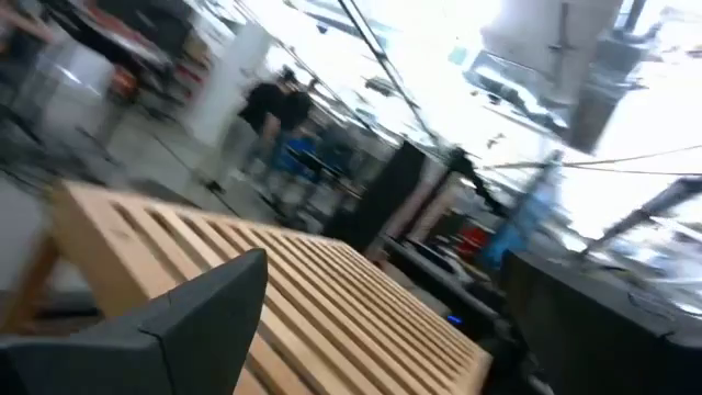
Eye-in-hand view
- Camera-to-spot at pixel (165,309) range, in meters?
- 0.07 m
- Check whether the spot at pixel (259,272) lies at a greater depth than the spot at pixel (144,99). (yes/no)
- No
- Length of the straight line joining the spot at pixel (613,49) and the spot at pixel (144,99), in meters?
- 4.19 m
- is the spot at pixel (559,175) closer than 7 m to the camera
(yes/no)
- Yes
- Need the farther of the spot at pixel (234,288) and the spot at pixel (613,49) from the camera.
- The spot at pixel (613,49)
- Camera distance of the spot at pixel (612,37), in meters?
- 3.04 m
